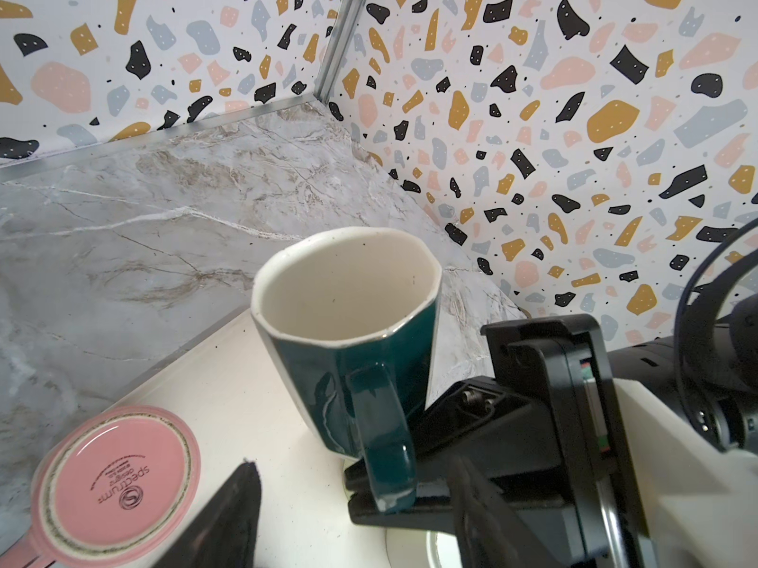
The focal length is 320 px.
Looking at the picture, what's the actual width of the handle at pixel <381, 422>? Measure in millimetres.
16

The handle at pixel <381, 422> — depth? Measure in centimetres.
10.2

